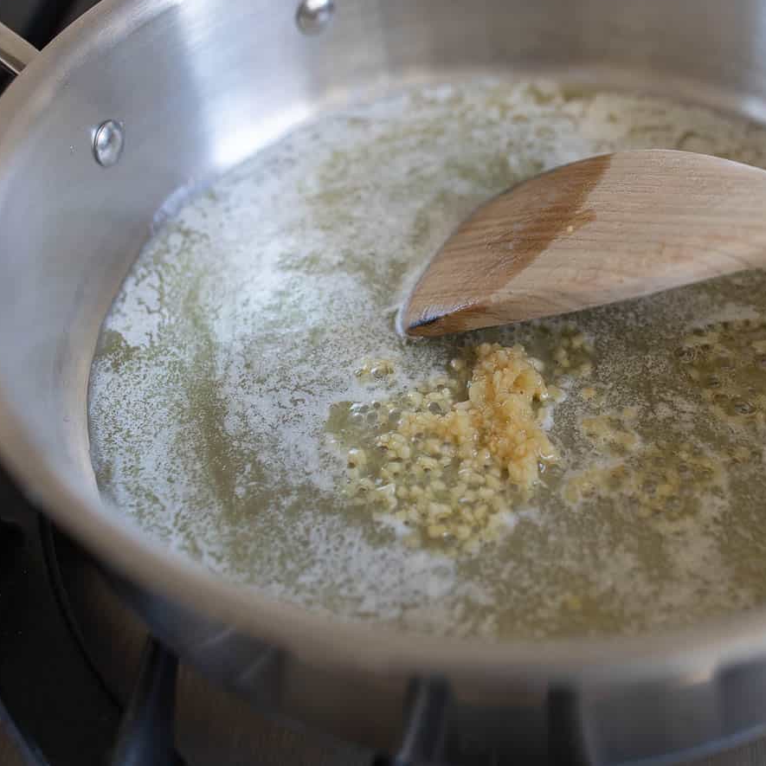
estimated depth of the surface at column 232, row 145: 48.8 centimeters
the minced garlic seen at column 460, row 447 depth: 39.7 centimeters
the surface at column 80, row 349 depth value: 43.6 centimeters
